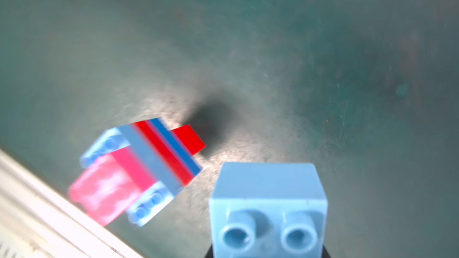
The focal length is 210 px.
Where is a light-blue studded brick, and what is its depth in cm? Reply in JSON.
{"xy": [269, 201], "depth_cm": 5.7}
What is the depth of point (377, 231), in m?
0.246
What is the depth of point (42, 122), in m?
0.264
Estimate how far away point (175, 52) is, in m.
0.241
